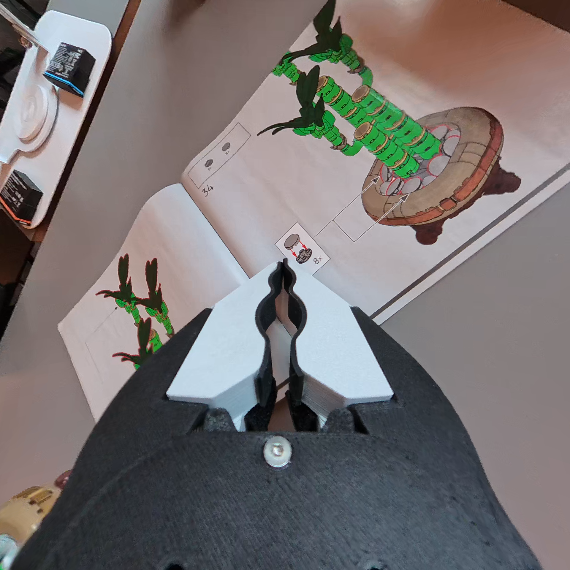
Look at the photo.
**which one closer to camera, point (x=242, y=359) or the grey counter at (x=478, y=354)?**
Point (x=242, y=359) is closer to the camera.

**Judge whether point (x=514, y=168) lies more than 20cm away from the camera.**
no

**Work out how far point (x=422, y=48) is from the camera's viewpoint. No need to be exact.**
It's about 13cm away.

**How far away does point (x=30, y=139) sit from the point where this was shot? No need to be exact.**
About 27cm from the camera.

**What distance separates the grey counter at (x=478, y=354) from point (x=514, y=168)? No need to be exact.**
Looks like 9cm.

